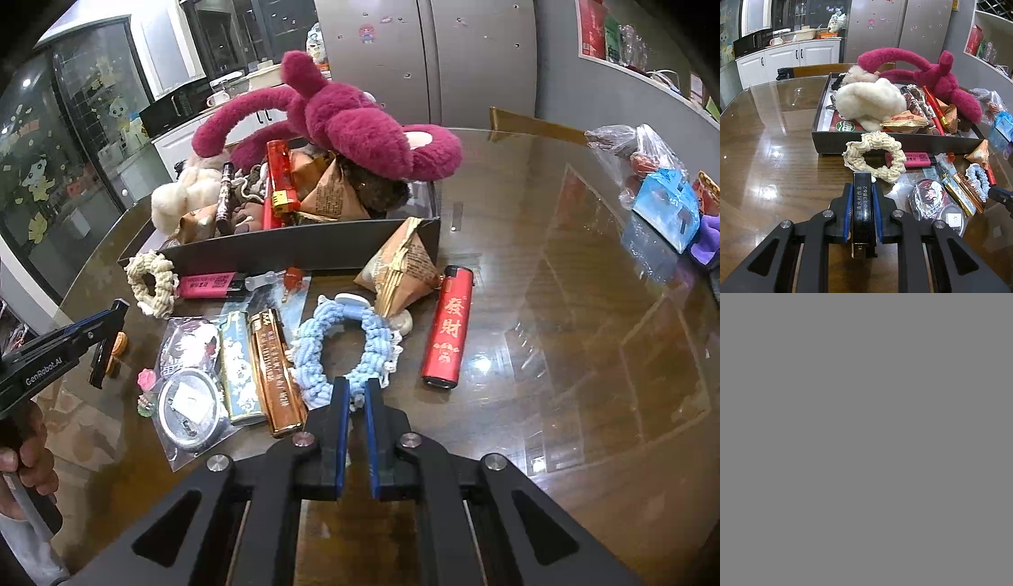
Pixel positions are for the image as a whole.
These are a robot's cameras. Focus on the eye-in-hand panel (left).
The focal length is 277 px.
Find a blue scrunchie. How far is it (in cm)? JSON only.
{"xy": [344, 347], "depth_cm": 16.4}
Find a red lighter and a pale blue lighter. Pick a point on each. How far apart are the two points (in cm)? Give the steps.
Red lighter: at (447, 330), depth ≈ 14.4 cm
Pale blue lighter: at (239, 370), depth ≈ 14.9 cm
Difference across the image ≈ 12.1 cm
Depth difference = 14.9 − 14.4 = 0.5 cm
Distance = √(difference across the image² + depth difference²) = √(12.1² + 0.5²) = 12.1 cm
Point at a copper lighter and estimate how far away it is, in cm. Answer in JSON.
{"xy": [275, 374], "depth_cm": 14.4}
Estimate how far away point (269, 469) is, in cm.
6.3
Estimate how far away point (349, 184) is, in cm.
19.6
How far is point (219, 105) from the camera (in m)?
1.203
